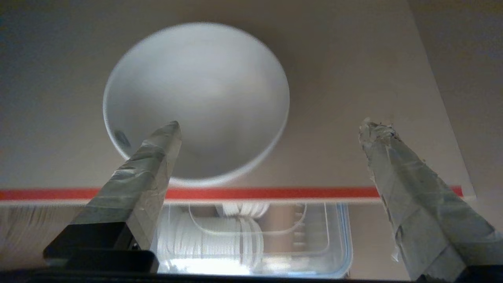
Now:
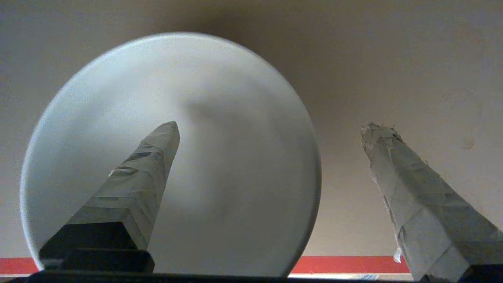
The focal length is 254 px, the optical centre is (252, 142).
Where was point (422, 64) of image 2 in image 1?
[359, 70]
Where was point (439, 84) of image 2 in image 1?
[370, 82]
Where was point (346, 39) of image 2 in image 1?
[308, 54]
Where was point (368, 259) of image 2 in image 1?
[328, 192]
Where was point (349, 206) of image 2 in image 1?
[314, 157]
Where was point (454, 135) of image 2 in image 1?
[382, 113]
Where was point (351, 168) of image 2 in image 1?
[314, 132]
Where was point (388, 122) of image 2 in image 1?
[338, 104]
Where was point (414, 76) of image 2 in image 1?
[354, 77]
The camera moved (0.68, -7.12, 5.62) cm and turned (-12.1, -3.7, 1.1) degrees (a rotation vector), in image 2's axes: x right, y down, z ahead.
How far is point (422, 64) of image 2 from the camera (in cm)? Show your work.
Same point in image 1: (359, 70)
Lens distortion: small
Without the rotation = (359, 70) rotated by (12.1, 3.7, -1.1) degrees = (388, 1)
Disparity in y = 1 - 64 = -63 px
Pixels from centre = 1 - 142 = -141 px
Depth = (focal length * move down - pixels from centre * move ahead) / disparity = (254 * (-7.12) - (-141) * 5.62) / (-63) = (-1808.48 - (-792.42)) / (-63) = -1016.06 / (-63) = 16.1 cm
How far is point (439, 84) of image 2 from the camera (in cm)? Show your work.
Same point in image 1: (370, 82)
Lens distortion: small
Without the rotation = (370, 82) rotated by (12.1, 3.7, -1.1) degrees = (399, 15)
Disparity in y = 15 - 84 = -69 px
Pixels from centre = 15 - 142 = -127 px
Depth = (focal length * move down - pixels from centre * move ahead) / disparity = (254 * (-7.12) - (-127) * 5.62) / (-69) = (-1808.48 - (-713.74)) / (-69) = -1094.74 / (-69) = 15.9 cm
